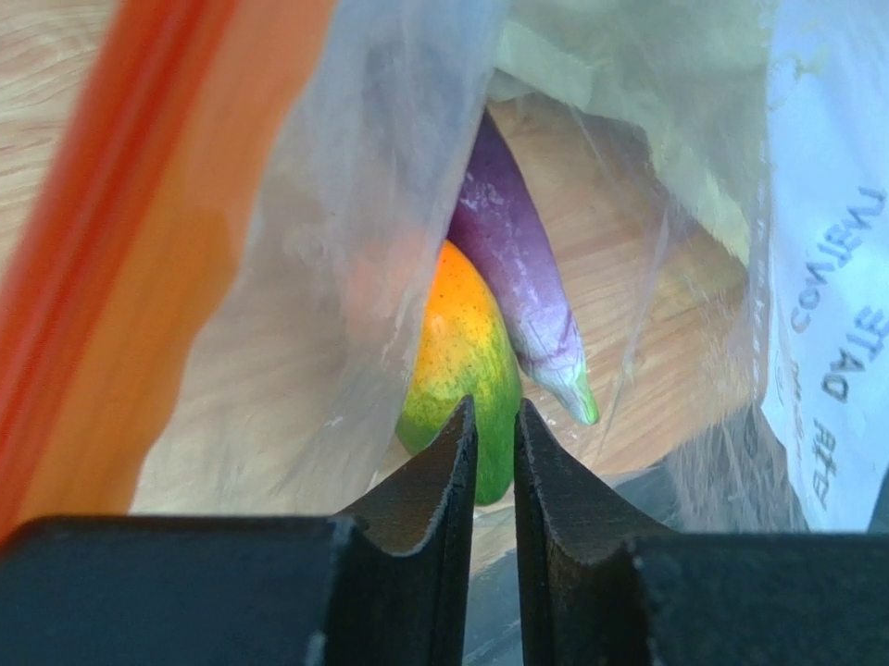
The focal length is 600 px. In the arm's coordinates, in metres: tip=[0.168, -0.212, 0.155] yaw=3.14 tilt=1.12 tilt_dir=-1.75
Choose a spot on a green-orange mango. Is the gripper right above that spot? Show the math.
Green-orange mango: at (461, 363)
Spot straight below the gripper: (388, 439)
Error right in the picture ≈ 0.008 m
Error up in the picture ≈ 0.022 m
Picture right, in the arm's axes = (cos(yaw), sin(yaw)) = (cos(3.14), sin(3.14)) = (-1.000, 0.002)
Picture up, in the arm's axes = (-sin(yaw), cos(yaw)) = (-0.002, -1.000)
Move = error right × picture right + error up × picture up = 0.008 × (-1.000, 0.002) + 0.022 × (-0.002, -1.000) = (-0.008, -0.022) m
Target = tip + move = (0.168, -0.212) + (-0.008, -0.022) = (0.160, -0.234) m
Length of the move = √((-0.008)² + (-0.022)²) = 0.023 m
Lined up (within 0.02 m)? 0.023 ≥ 0.02, so no
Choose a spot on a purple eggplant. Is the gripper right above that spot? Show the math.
Purple eggplant: at (518, 256)
Spot straight below the gripper: (388, 439)
Error right in the picture ≈ 0.037 m
Error up in the picture ≈ 0.072 m
Picture right, in the arm's axes = (cos(yaw), sin(yaw)) = (cos(3.14), sin(3.14)) = (-1.000, 0.002)
Picture up, in the arm's axes = (-sin(yaw), cos(yaw)) = (-0.002, -1.000)
Move = error right × picture right + error up × picture up = 0.037 × (-1.000, 0.002) + 0.072 × (-0.002, -1.000) = (-0.037, -0.072) m
Target = tip + move = (0.168, -0.212) + (-0.037, -0.072) = (0.131, -0.284) m
Length of the move = √((-0.037)² + (-0.072)²) = 0.081 m
Lined up (within 0.02 m)? 0.081 ≥ 0.02, so no
